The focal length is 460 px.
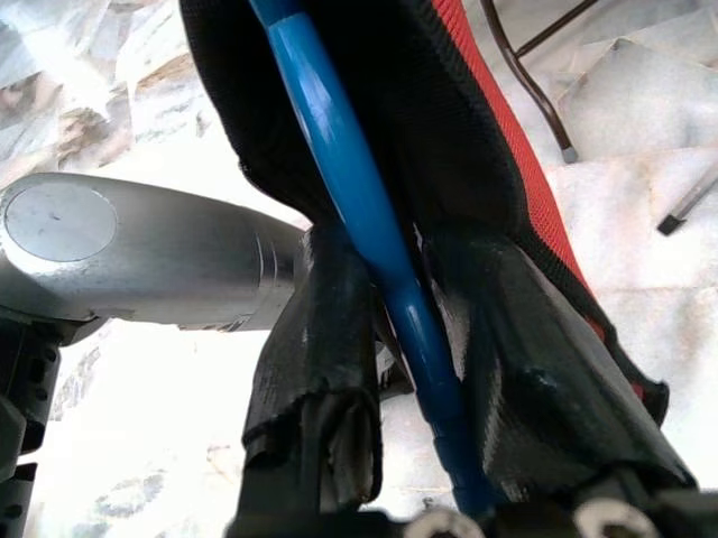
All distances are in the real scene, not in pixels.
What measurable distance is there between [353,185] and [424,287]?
0.02 metres

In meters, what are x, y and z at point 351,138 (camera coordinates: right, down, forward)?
(-0.002, -0.021, 0.078)

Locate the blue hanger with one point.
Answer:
(357, 213)

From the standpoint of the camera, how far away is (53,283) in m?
0.22

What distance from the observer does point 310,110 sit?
77 mm

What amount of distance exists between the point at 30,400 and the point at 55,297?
5.3 cm

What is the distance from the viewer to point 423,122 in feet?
0.28

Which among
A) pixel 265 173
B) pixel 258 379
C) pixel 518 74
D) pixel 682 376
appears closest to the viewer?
pixel 258 379

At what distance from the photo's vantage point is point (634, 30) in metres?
0.84

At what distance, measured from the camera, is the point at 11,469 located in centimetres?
21.6

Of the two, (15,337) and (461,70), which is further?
(15,337)

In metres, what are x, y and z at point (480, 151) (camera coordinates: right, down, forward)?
(0.022, -0.020, 0.083)

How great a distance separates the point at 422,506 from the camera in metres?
0.72

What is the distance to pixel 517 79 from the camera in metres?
0.86

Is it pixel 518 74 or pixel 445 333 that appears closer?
pixel 445 333

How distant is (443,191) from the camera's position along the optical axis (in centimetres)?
9.5

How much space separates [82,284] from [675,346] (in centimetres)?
70.7

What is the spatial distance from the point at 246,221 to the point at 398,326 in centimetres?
22.9
